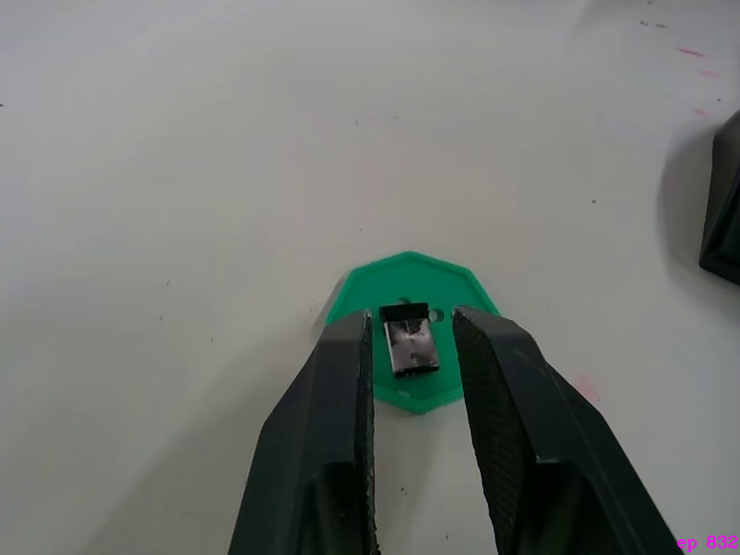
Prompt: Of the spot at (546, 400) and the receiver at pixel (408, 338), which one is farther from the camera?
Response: the receiver at pixel (408, 338)

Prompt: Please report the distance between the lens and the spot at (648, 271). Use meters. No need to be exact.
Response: 0.14 metres

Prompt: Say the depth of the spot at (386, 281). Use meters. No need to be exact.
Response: 0.14 metres

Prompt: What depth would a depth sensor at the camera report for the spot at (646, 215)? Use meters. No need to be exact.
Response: 0.16 metres

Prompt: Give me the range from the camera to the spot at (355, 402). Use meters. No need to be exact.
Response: 0.06 metres

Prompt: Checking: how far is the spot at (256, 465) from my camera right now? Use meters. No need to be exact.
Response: 0.06 metres

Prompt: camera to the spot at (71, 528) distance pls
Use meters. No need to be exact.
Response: 0.10 metres

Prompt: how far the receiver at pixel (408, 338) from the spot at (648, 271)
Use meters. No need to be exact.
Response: 0.08 metres

